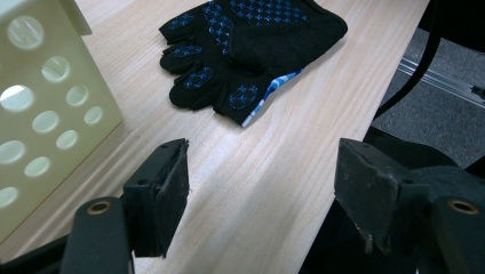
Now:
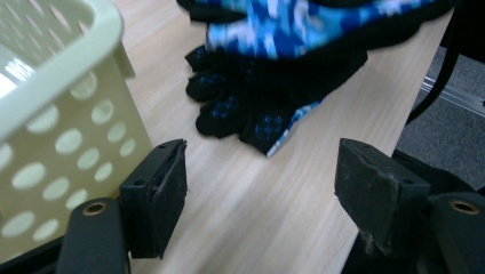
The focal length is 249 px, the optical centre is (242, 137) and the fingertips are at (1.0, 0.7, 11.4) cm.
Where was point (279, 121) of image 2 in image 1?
[254, 91]
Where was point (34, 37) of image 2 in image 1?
out of view
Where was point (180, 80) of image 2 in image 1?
[154, 52]
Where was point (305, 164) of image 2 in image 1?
[282, 134]
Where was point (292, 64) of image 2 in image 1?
[269, 35]
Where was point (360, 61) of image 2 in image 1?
[340, 31]
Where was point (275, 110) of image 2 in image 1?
[250, 79]
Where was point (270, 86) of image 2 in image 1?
[245, 55]
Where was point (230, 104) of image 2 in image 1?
[205, 74]
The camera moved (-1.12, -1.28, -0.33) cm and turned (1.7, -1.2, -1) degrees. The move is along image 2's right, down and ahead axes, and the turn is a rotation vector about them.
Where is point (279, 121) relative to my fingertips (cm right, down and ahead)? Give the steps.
Match in image 1: (254, 91)
Lens distortion: small
Corrected for the turn = (254, 91) rotated by (-1.7, 1.2, 1) degrees = (260, 99)
Disparity in y = 99 − 121 = -22 px
Pixels from centre = 99 − 137 = -38 px
Depth = (focal length × move down − pixels from centre × move ahead) / disparity = (249 × (-1.28) − (-38) × (-0.33)) / (-22) = (-318.72 − 12.54) / (-22) = -331.26 / (-22) = 15.1 cm
Right of the camera = (x − centre x) × depth / focal length = (279 − 242) × 15.1 / 249 = 2.2 cm
Down from the camera = (y − centre y) × depth / focal length = (121 − 137) × 15.1 / 249 = -1.0 cm
From the fingertips = (right, down, depth) − fingertips = (2.2, -1.0, 15.1) − (1.0, 0.7, 11.4) = (1.2, -1.7, 3.7) cm
Between the fingers? no
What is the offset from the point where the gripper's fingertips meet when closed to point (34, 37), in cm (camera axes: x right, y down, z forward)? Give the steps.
Match in image 1: out of view, so can't triangulate
Depth ≈ 12.1 cm
Right of the camera = (x − centre x) × depth / focal length = (34 − 242) × 12.1 / 249 = -10.1 cm
Down from the camera = (y − centre y) × depth / focal length = (37 − 137) × 12.1 / 249 = -4.9 cm
From the fingertips = (right, down, depth) − fingertips = (-10.1, -4.9, 12.1) − (1.0, 0.7, 11.4) = (-11.1, -5.6, 0.7) cm
Between the fingers? no
